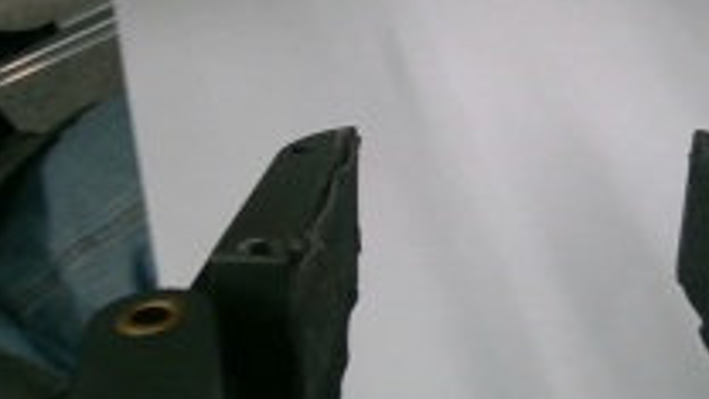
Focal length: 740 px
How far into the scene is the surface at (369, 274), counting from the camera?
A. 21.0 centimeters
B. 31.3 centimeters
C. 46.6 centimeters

A. 21.0 centimeters

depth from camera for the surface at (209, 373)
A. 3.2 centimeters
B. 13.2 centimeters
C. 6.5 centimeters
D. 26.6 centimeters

C. 6.5 centimeters

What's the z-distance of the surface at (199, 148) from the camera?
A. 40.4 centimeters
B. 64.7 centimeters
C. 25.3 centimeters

C. 25.3 centimeters

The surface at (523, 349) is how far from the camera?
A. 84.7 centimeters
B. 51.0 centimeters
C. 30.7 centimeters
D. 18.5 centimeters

D. 18.5 centimeters

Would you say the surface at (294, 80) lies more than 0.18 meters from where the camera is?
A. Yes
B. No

A. Yes

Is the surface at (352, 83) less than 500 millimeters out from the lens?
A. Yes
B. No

A. Yes

